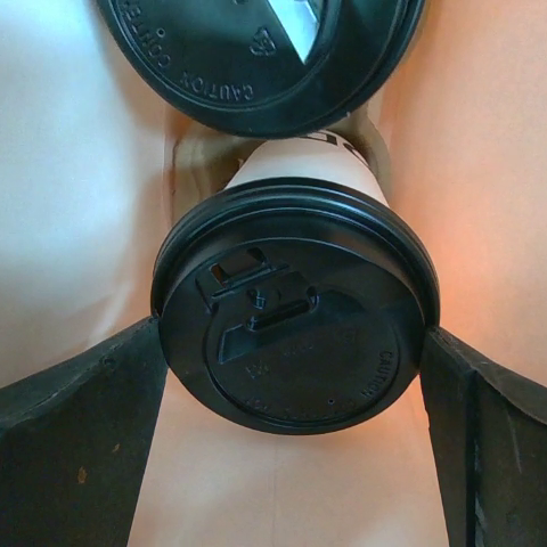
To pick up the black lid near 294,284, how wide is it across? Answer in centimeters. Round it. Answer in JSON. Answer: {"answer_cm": 8}
